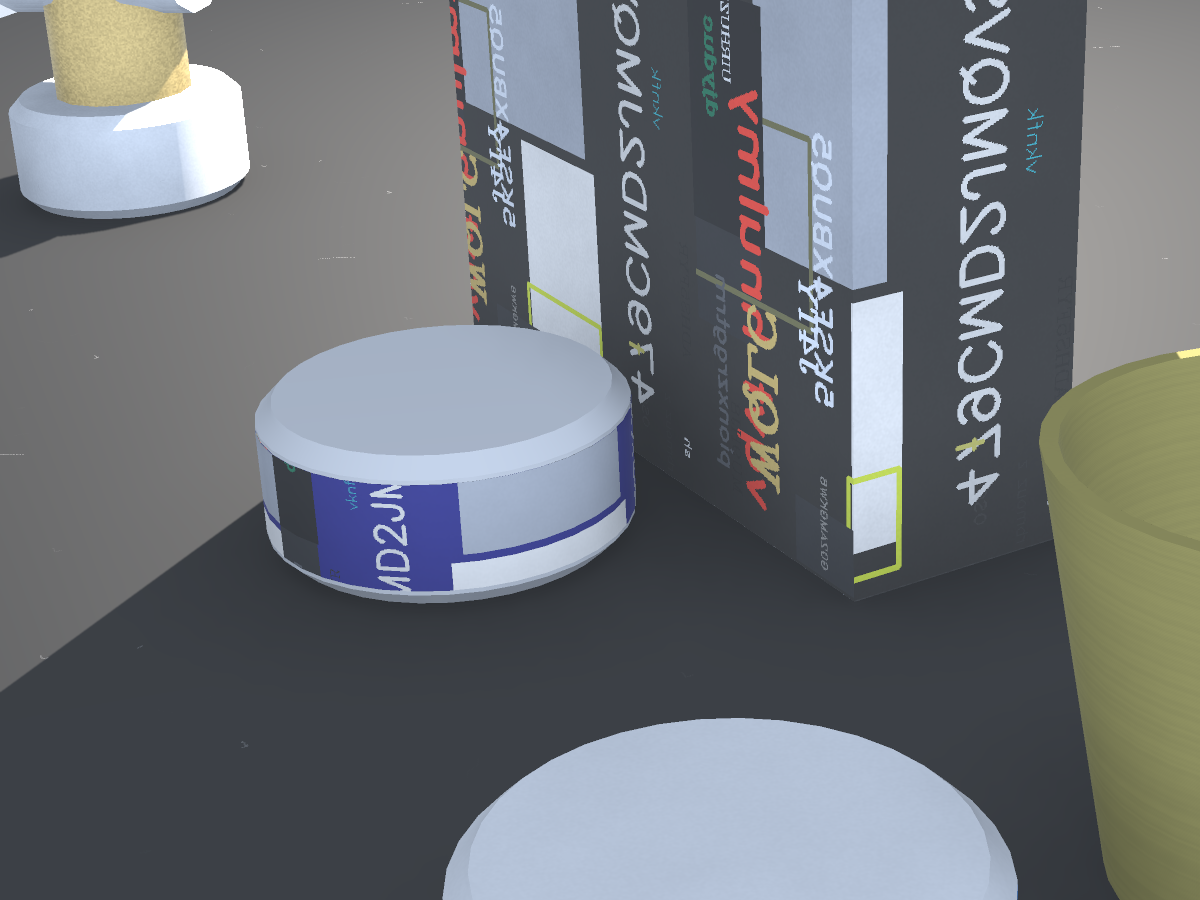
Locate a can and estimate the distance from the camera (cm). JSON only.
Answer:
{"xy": [447, 462], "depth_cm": 47.1}

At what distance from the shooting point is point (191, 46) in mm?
970

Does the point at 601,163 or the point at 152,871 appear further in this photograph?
the point at 601,163

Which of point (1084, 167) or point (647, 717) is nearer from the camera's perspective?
point (647, 717)

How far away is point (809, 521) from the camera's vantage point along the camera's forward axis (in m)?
0.484

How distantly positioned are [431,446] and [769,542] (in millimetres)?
81

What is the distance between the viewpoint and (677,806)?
1.131 feet

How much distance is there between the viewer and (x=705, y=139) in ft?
1.592

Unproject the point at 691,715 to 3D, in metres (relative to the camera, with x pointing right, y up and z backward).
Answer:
(0.018, -0.052, -0.437)

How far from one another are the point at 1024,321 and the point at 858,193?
55 millimetres

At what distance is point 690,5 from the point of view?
47.7 centimetres

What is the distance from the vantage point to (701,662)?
17.96 inches

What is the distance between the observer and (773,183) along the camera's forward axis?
465 mm

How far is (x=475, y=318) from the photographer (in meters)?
0.622

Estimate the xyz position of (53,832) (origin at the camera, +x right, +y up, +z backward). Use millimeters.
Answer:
(-100, -70, -411)

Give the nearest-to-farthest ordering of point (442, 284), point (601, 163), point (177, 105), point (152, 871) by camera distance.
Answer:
point (152, 871) → point (601, 163) → point (442, 284) → point (177, 105)

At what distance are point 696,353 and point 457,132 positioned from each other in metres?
0.336

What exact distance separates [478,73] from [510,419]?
132 millimetres
